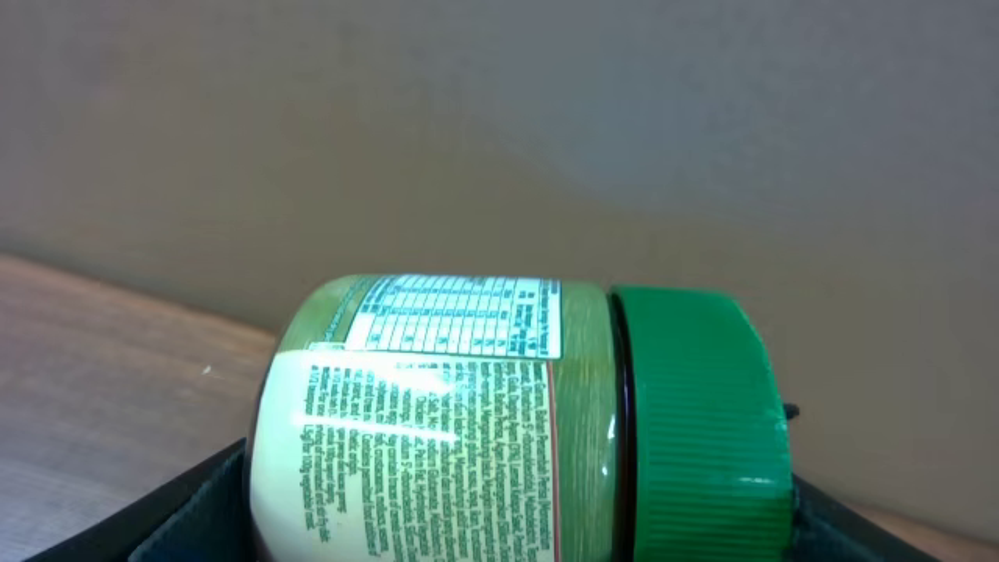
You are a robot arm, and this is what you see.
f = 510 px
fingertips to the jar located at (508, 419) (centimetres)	3
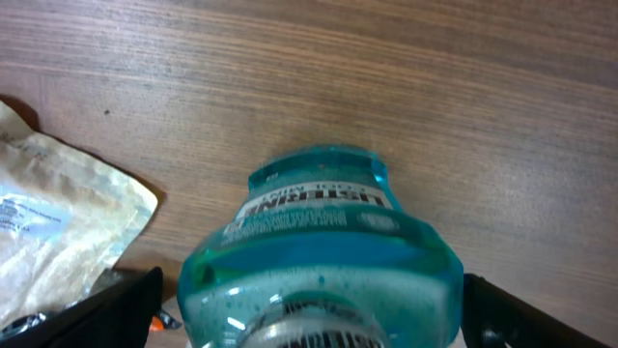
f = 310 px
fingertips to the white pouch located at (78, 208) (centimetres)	17
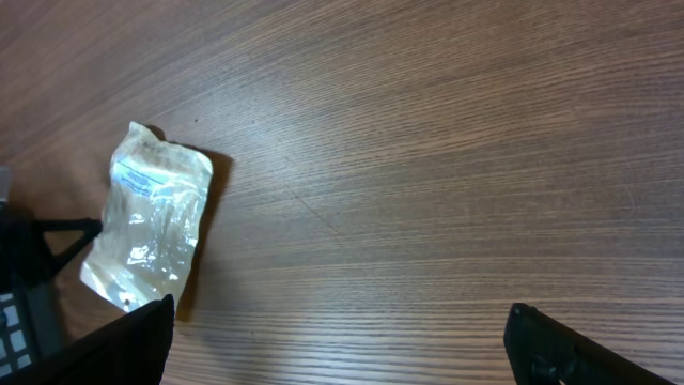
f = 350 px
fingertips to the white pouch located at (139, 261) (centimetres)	38
